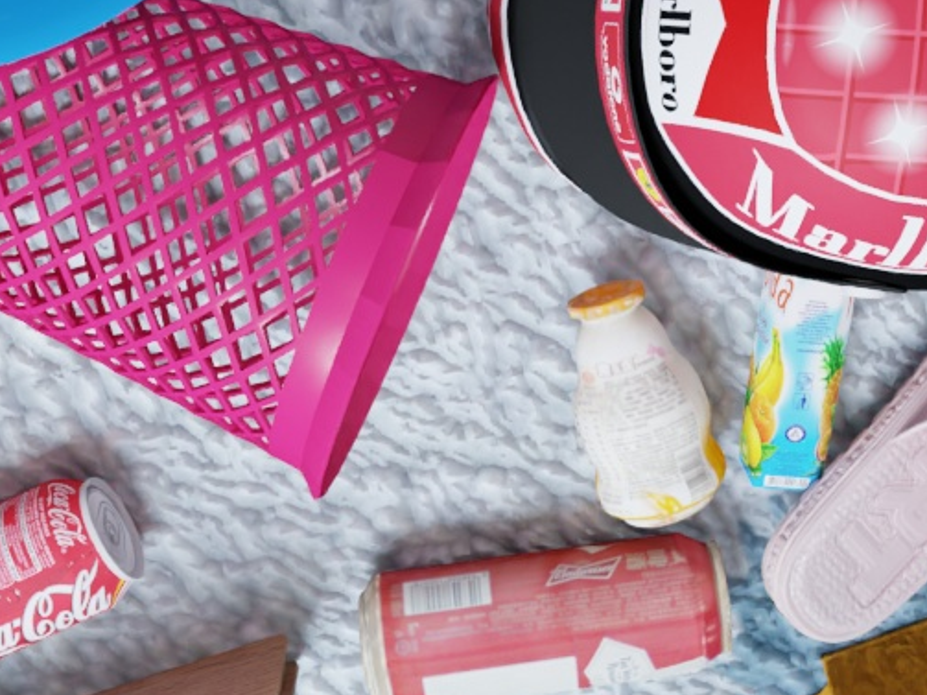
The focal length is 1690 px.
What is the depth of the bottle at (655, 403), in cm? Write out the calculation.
Endpoints: (599, 284), (677, 521)
Real size ≈ 11.4 cm
Apparent size = √((677 - 599)² + (521 - 284)²) = 250 px
Depth = focal length · real size / apparent size = 1690 · 11.4 / 250 = 77.1 cm
